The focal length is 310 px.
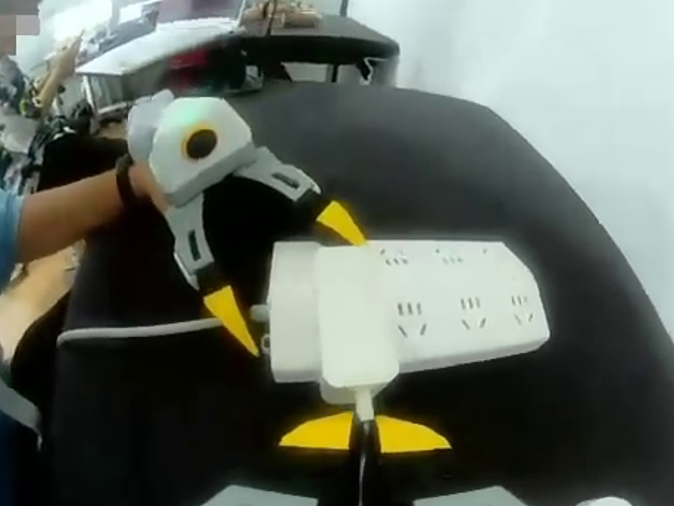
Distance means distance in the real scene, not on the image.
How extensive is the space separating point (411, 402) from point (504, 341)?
76 mm

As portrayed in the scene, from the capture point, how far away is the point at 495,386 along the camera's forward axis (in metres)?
0.19

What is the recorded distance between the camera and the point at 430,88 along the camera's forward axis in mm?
883

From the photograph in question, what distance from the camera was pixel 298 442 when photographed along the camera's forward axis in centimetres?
8.4

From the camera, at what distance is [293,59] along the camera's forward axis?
3.387ft

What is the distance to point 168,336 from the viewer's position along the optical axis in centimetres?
19.1

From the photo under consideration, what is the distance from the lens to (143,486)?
12.0cm

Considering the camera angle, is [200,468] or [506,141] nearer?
[200,468]

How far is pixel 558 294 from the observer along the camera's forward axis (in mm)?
251

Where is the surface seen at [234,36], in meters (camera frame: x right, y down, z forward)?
(-0.196, -0.399, 0.448)

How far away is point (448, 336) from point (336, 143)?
283 mm

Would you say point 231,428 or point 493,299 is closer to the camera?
point 231,428

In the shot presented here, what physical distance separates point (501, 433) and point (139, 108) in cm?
33.5

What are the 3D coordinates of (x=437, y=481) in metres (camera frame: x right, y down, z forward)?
(0.025, 0.060, 0.062)

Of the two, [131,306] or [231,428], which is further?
[131,306]

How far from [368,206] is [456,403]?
19.6 centimetres

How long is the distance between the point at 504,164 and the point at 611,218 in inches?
8.12

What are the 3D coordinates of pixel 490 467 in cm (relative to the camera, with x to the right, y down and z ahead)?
(9.6, 13.7, 14.7)

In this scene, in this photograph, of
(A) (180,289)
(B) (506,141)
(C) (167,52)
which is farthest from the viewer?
(B) (506,141)

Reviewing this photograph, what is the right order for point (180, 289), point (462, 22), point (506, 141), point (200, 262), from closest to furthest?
1. point (200, 262)
2. point (180, 289)
3. point (506, 141)
4. point (462, 22)

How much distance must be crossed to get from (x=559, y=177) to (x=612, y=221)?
12.6cm

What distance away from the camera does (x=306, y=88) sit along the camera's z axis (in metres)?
0.52

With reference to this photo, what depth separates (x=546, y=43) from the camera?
0.41 m
